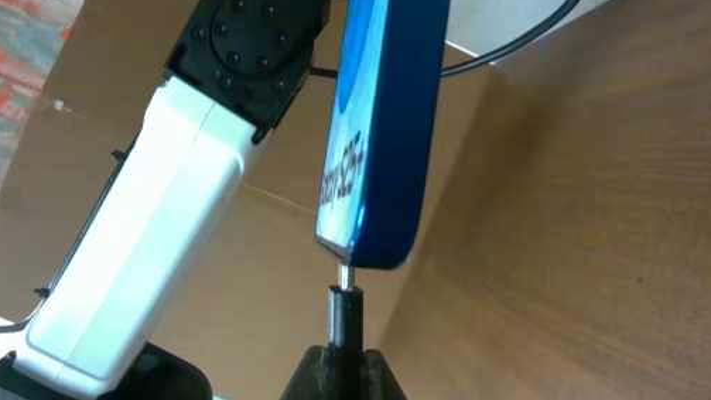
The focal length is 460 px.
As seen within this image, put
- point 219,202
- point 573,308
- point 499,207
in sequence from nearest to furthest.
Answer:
1. point 219,202
2. point 573,308
3. point 499,207

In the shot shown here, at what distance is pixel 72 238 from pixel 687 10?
96.7 cm

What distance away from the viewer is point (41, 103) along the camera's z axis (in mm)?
830

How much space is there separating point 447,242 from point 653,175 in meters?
0.413

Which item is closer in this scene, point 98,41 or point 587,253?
point 587,253

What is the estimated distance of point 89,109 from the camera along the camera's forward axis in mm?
837

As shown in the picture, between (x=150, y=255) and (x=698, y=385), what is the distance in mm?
347

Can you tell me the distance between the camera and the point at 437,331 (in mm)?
690

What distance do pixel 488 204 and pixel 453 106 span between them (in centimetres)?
29.7

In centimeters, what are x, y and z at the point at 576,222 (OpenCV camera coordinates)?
(23.2, 2.4, 48.3)

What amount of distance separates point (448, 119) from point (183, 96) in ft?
2.476

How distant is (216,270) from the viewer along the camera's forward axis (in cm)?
90.9

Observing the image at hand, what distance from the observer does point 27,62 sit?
1872 millimetres

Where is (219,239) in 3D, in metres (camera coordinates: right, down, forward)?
(-0.269, 0.078, 0.907)

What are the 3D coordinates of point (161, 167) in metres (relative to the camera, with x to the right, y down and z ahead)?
(-0.099, -0.017, 0.232)

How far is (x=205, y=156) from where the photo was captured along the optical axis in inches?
9.15

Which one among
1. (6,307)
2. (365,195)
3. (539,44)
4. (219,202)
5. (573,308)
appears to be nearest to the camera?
(365,195)

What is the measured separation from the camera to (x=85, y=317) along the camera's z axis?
242mm

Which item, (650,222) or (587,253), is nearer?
(650,222)

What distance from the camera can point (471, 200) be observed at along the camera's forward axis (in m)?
0.771

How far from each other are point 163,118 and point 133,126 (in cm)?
69.9

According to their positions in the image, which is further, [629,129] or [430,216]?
[430,216]

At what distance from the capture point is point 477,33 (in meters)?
0.835
